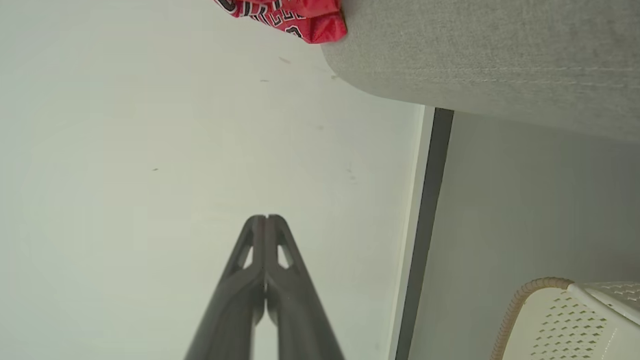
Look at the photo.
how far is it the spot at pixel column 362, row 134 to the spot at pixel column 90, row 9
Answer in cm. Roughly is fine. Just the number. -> 51
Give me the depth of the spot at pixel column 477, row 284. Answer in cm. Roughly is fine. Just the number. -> 68
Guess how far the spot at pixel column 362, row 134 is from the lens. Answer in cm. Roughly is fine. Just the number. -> 68
